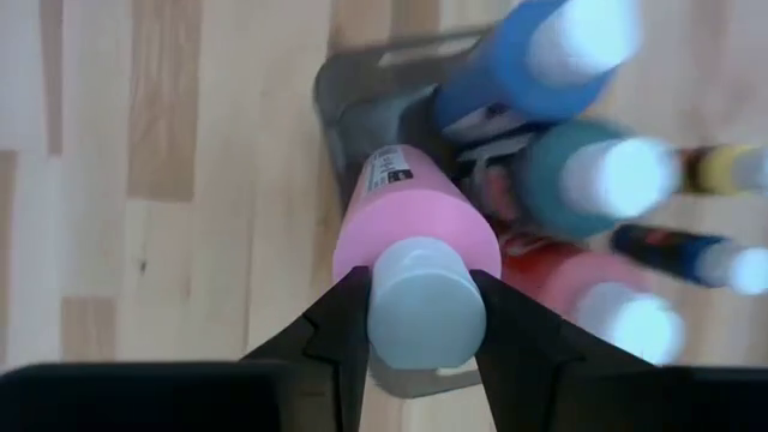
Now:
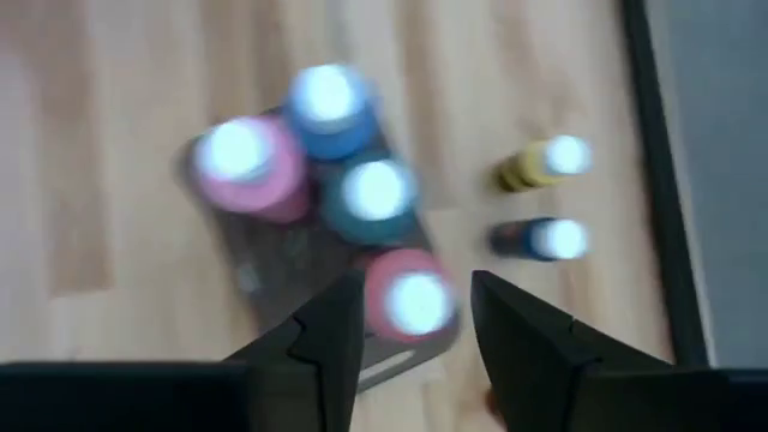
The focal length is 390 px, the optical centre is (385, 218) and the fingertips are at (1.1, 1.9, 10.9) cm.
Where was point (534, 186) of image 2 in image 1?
[704, 192]
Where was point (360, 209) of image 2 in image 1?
[597, 201]
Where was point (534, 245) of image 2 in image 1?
[698, 266]
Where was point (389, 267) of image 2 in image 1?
[590, 272]
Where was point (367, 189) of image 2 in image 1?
[619, 178]
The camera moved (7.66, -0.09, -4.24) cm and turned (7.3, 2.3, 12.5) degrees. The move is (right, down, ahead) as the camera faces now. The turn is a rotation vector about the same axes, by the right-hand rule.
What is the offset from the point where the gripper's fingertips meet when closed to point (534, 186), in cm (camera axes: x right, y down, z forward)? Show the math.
Same point in image 1: (704, 192)
Lens distortion: small
Without the rotation = (704, 192) rotated by (-7.3, -2.3, -12.5) degrees = (668, 177)
Shift in x = 668 - 534 = 134 px
Pixels from centre = 668 - 385 = 283 px
Depth = (focal length * move right - pixels from centre * move ahead) / shift = (390 * 7.66 - 283 * (-4.24)) / 134 = (2987.4 - (-1199.92)) / 134 = 4187.32 / 134 = 31.2 cm
Right of the camera = (x - centre x) * depth / focal length = (534 - 385) * 31.2 / 390 = 11.9 cm
Down from the camera = (y - centre y) * depth / focal length = (186 - 218) * 31.2 / 390 = -2.6 cm
From the fingertips = (right, down, depth) - fingertips = (11.9, -2.6, 31.2) - (1.1, 1.9, 10.9) = (10.8, -4.5, 20.3) cm
Is that point where the fingertips would close? no
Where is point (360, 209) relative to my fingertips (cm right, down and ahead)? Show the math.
Same point in image 1: (597, 201)
Lens distortion: small
Without the rotation = (597, 201) rotated by (-7.3, -2.3, -12.5) degrees = (573, 207)
Shift in x = 573 - 360 = 213 px
Pixels from centre = 573 - 385 = 188 px
Depth = (focal length * move right - pixels from centre * move ahead) / shift = (390 * 7.66 - 188 * (-4.24)) / 213 = (2987.4 - (-797.12)) / 213 = 3784.52 / 213 = 17.8 cm
Right of the camera = (x - centre x) * depth / focal length = (360 - 385) * 17.8 / 390 = -1.1 cm
Down from the camera = (y - centre y) * depth / focal length = (209 - 218) * 17.8 / 390 = -0.4 cm
From the fingertips = (right, down, depth) - fingertips = (-1.1, -0.4, 17.8) - (1.1, 1.9, 10.9) = (-2.2, -2.3, 6.9) cm
Is that point where the fingertips would close? no
